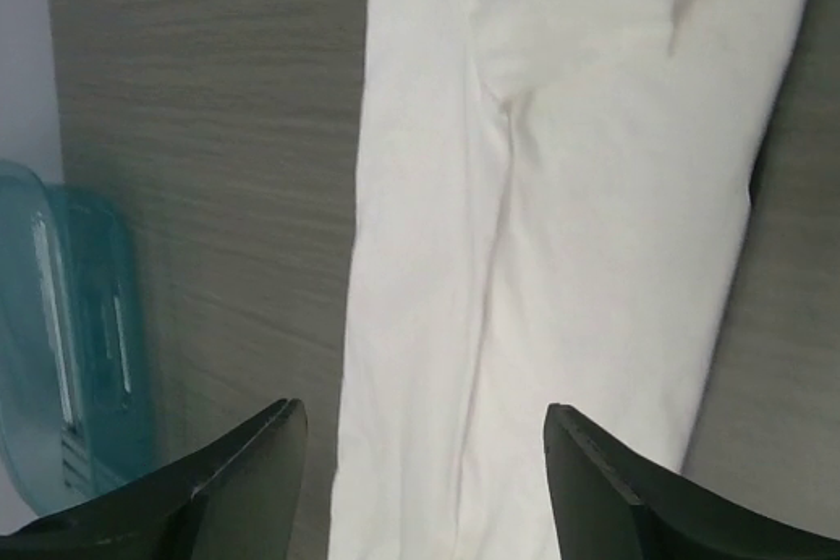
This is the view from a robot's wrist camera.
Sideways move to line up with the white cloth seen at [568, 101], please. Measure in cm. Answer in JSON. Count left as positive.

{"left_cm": -6.7}

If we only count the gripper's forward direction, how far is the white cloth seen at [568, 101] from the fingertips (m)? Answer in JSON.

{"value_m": 0.198}

